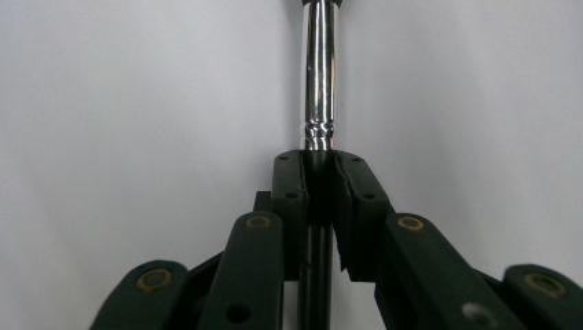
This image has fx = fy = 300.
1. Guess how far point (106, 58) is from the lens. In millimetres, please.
~107 millimetres
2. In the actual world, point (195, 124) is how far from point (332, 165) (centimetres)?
~5.5 centimetres
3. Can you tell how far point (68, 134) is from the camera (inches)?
~4.3 inches
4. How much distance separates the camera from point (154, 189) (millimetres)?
~114 millimetres
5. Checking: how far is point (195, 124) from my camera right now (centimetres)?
~11.1 centimetres
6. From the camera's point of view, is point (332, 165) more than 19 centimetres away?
no
